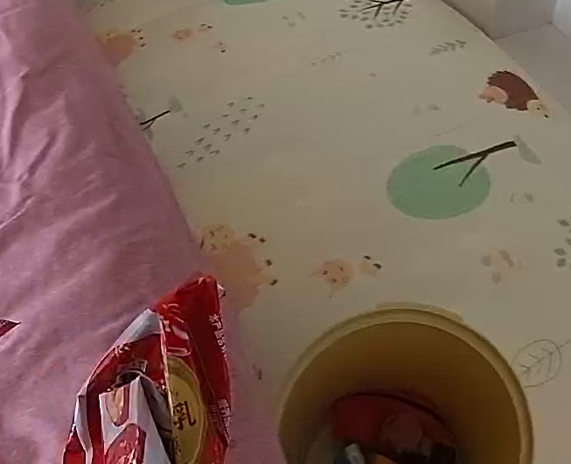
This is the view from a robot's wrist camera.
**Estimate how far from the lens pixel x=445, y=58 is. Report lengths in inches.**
Roughly 45.8 in.

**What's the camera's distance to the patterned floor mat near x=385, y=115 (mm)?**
Roughly 1078 mm.

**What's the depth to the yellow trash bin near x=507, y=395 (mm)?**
Roughly 519 mm.

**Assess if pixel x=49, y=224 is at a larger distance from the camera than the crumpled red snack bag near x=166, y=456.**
Yes.

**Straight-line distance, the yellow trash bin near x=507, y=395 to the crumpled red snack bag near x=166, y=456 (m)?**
Roughly 0.510 m.

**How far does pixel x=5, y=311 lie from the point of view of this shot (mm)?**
Roughly 328 mm.

